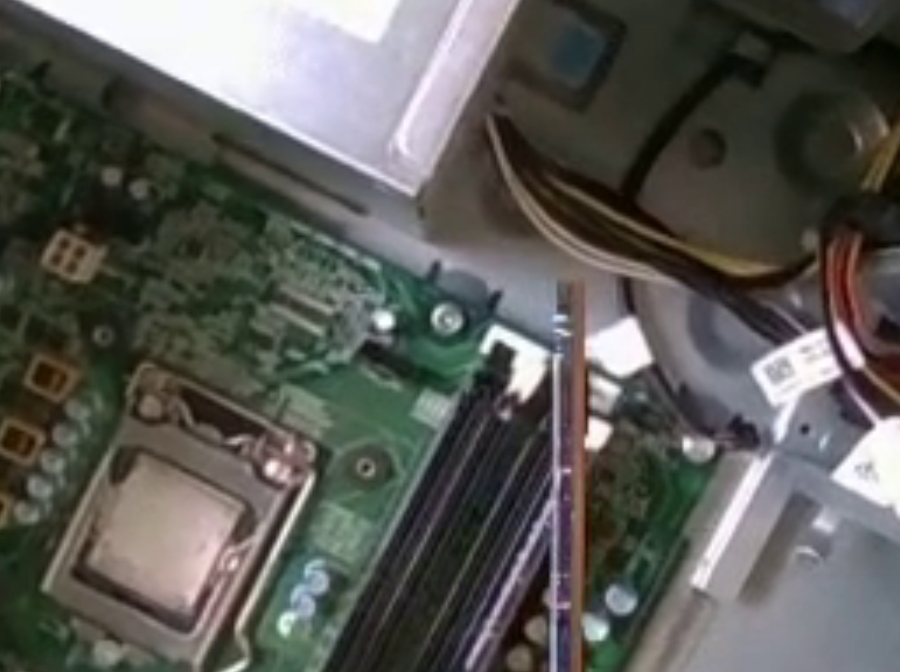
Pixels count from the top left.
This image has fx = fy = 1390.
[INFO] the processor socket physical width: 4.9 centimetres
